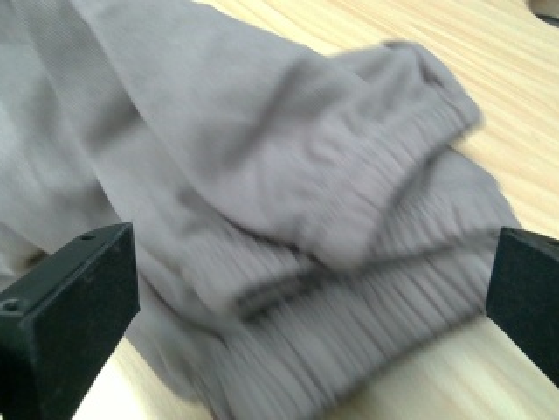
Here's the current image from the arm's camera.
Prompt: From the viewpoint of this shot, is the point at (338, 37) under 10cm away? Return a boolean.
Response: false

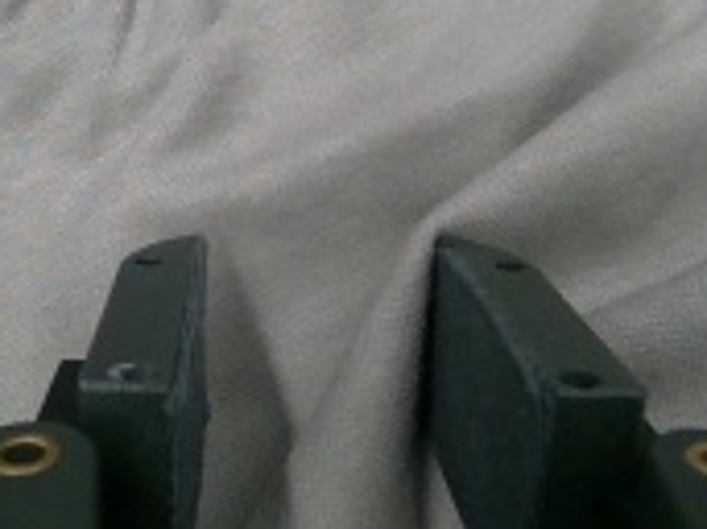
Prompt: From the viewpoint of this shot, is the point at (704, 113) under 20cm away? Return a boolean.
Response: true

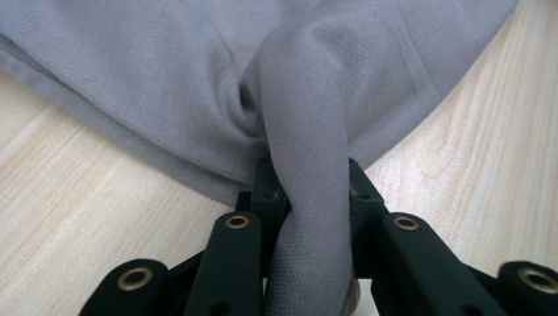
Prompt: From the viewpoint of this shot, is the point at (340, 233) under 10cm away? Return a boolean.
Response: true

